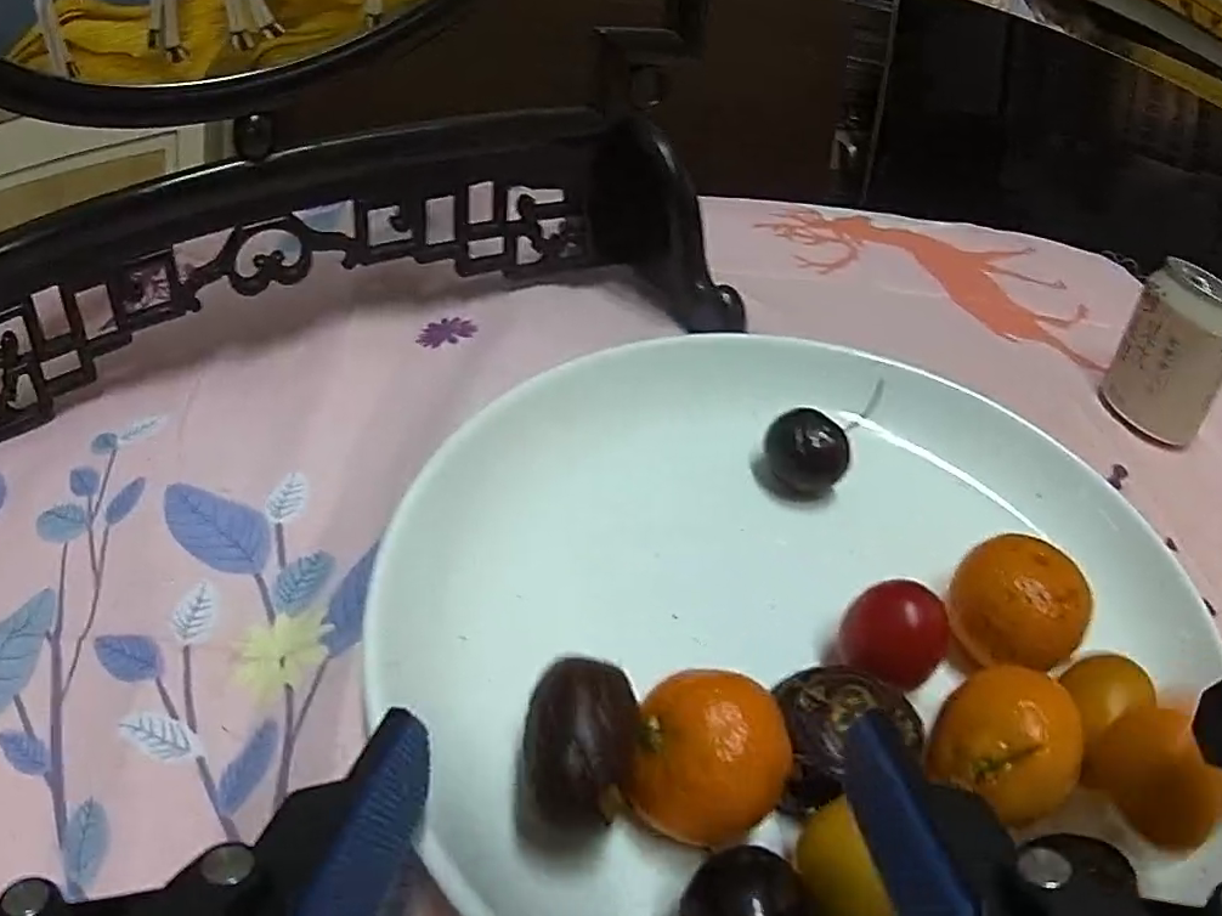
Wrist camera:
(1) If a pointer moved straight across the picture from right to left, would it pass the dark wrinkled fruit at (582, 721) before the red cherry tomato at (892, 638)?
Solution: no
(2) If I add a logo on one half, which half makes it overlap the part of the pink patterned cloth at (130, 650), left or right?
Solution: left
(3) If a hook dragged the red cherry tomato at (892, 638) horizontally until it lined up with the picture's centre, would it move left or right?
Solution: left
